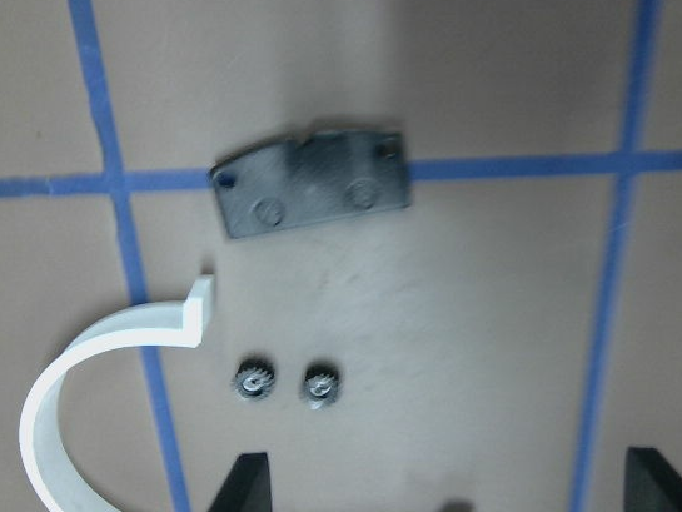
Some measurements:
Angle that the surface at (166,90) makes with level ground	0 degrees
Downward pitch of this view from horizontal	67 degrees
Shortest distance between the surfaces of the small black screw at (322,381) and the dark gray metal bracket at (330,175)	84mm
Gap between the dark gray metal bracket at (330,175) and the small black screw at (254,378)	76mm
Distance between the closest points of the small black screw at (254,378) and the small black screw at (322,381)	16mm
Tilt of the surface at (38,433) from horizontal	84 degrees
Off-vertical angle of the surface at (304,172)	87 degrees
